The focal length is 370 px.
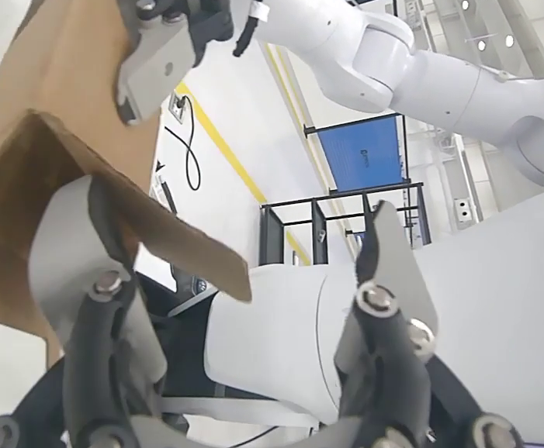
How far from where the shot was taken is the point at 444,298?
0.410m

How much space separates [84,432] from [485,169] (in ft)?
18.882

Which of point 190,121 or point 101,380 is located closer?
point 101,380

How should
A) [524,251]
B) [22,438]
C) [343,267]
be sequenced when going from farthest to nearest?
[343,267] > [524,251] > [22,438]

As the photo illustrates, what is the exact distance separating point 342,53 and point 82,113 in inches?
14.36

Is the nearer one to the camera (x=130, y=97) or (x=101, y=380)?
(x=101, y=380)

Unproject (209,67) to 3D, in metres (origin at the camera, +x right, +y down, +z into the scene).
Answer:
(-0.371, -0.930, 2.139)

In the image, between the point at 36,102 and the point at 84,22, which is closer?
the point at 36,102

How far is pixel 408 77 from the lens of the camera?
1.490 feet

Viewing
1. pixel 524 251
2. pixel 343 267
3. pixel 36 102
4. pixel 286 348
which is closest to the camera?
pixel 36 102

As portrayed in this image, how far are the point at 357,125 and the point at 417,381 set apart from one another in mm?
4038

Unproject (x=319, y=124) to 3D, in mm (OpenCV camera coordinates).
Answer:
(510, -1076, 4002)

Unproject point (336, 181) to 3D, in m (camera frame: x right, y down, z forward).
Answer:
(0.748, -0.494, 4.370)

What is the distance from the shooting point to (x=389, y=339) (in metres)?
0.082

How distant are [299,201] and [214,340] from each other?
2189 millimetres

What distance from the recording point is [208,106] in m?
2.067

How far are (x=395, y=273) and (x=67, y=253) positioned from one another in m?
0.084

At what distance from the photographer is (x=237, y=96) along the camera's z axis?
247.7 centimetres

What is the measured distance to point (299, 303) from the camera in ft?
1.662

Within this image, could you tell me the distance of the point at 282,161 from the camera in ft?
10.468

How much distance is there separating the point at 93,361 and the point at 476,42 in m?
6.036

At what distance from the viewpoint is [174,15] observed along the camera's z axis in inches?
6.08

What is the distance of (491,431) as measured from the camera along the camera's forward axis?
0.238 feet
